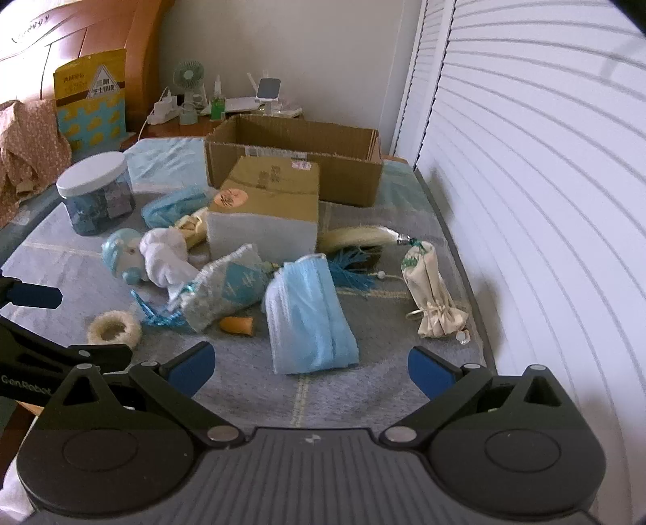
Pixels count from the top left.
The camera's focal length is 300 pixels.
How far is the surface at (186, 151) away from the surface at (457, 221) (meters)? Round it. About 0.47 m.
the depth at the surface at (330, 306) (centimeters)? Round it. About 21 cm.
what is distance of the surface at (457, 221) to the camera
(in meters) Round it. About 0.36 m.
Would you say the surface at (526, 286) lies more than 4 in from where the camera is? Yep.
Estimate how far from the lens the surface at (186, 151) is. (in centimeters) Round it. About 48 cm.
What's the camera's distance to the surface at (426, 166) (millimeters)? About 506 mm.
